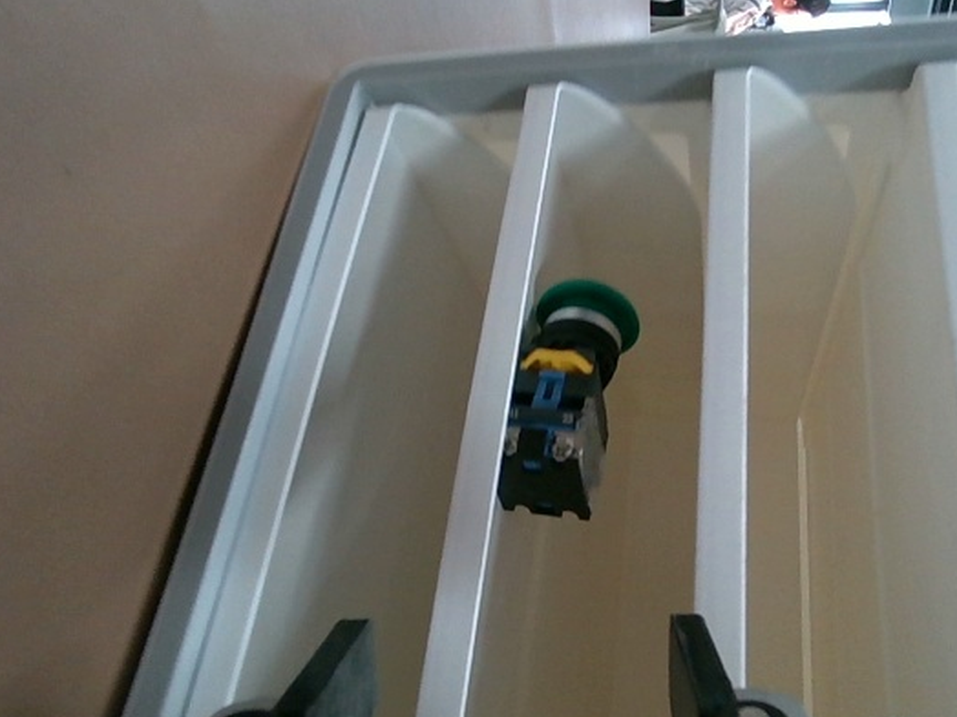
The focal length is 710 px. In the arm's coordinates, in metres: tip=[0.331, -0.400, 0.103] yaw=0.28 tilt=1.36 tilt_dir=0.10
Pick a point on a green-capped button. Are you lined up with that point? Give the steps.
Green-capped button: pixel (565, 391)
Going straight down, the gripper lands at: (129, 596)
Offset right in the picture ≈ 0.068 m
Offset up in the picture ≈ 0.043 m
Picture right, in the arm's axes = (cos(yaw), sin(yaw)) = (cos(0.28), sin(0.28)) = (0.961, 0.276)
Picture up, in the arm's axes = (-sin(yaw), cos(yaw)) = (-0.276, 0.961)
Move = offset right * picture right + offset up * picture up = 0.068 * (0.961, 0.276) + 0.043 * (-0.276, 0.961) = (0.053, 0.060) m
New position = tip + move = (0.331, -0.400) + (0.053, 0.060) = (0.384, -0.340) m
Length of the move = sqrt(0.053^2 + 0.060^2) = 0.080 m
Lined up (within 0.02 m)? 0.080 >= 0.02, so no
